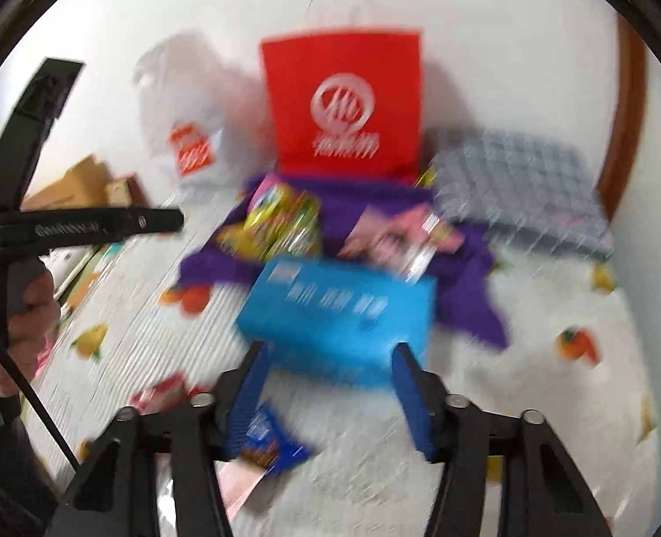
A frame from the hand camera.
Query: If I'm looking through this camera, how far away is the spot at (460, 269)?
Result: 29.1cm.
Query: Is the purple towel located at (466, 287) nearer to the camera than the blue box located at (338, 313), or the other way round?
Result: The blue box.
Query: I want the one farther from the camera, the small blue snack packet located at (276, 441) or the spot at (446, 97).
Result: The spot at (446, 97).
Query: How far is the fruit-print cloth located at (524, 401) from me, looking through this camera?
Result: 18.5cm.
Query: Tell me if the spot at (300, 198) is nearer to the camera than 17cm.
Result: No.
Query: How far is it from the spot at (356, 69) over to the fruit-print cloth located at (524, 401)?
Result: 43.3cm.
